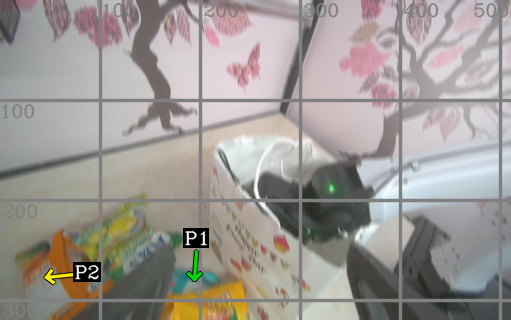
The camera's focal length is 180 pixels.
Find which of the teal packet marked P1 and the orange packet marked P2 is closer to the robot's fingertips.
Comparing distances from the fingertips to the teal packet marked P1 and to the orange packet marked P2, the shorter one belongs to the teal packet.
